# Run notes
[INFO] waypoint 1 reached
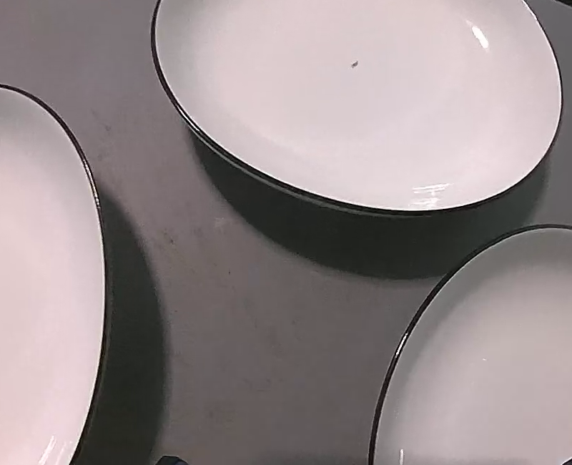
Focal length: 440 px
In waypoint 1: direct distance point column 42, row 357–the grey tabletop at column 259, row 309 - 8.7 centimetres.
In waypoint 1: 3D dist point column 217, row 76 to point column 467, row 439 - 16.9 centimetres.
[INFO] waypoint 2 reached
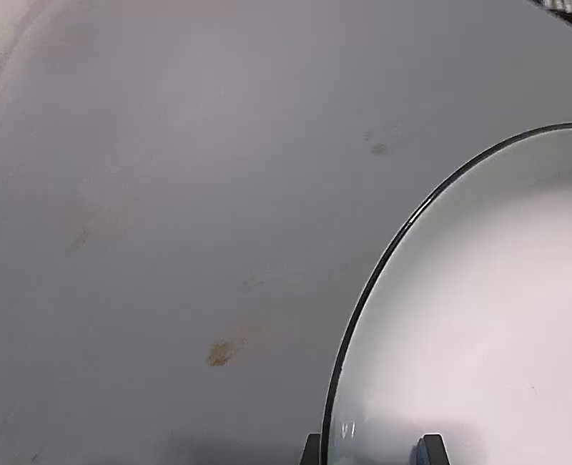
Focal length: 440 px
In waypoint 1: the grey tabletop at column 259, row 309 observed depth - 16.1 centimetres.
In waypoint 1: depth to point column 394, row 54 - 18.4 centimetres.
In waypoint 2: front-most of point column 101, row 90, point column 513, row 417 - Point column 513, row 417.
